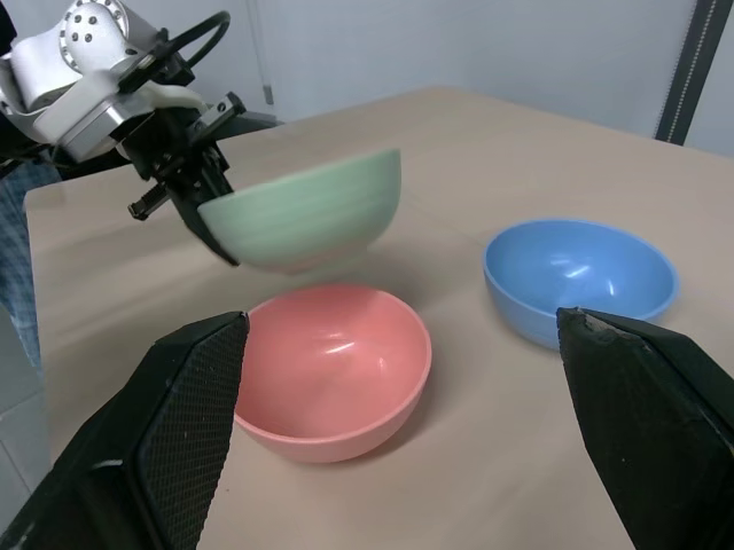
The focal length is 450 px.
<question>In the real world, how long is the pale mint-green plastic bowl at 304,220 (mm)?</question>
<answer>114 mm.</answer>
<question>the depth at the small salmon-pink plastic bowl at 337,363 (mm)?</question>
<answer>314 mm.</answer>
